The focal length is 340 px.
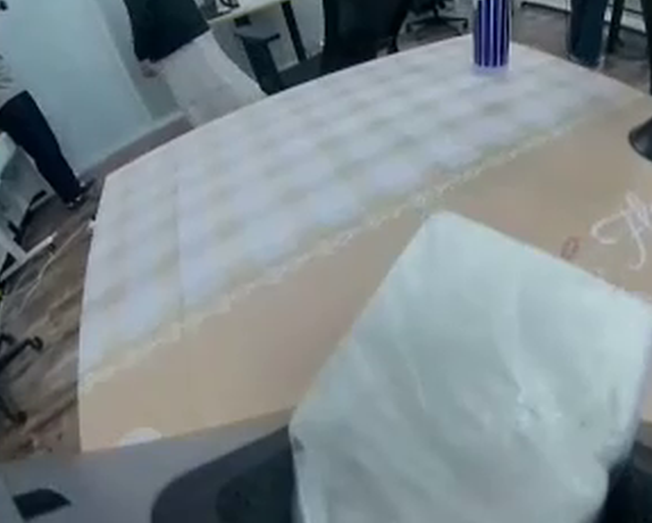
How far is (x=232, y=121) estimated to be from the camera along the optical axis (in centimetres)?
59.3

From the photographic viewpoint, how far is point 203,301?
337 millimetres

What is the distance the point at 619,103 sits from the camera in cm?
33.7

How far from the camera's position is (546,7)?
9.613 ft

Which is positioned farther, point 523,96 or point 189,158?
point 189,158

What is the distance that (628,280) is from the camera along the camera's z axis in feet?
0.647

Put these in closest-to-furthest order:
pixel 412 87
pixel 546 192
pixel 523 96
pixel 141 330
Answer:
pixel 546 192 → pixel 141 330 → pixel 523 96 → pixel 412 87

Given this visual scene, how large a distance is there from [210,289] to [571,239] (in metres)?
0.335

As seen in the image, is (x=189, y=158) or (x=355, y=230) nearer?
(x=355, y=230)

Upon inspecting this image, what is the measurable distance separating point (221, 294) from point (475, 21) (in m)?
0.513

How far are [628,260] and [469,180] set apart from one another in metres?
0.177

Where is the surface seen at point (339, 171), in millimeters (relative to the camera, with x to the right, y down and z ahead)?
(13, -104, 401)

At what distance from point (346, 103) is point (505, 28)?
0.912 feet

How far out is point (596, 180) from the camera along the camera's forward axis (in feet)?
0.881

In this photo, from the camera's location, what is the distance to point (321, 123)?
0.495 m

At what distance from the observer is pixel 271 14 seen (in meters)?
2.693

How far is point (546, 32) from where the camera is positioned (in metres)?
2.400

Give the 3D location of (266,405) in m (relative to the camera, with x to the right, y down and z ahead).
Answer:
(-0.045, 0.101, 0.248)

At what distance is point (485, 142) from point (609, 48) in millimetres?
3169

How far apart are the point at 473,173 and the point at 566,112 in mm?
193

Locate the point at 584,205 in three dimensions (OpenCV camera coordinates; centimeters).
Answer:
(23.7, -5.3, 25.6)

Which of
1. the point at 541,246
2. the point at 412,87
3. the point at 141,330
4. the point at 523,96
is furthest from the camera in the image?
the point at 412,87

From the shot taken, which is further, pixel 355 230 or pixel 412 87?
pixel 412 87
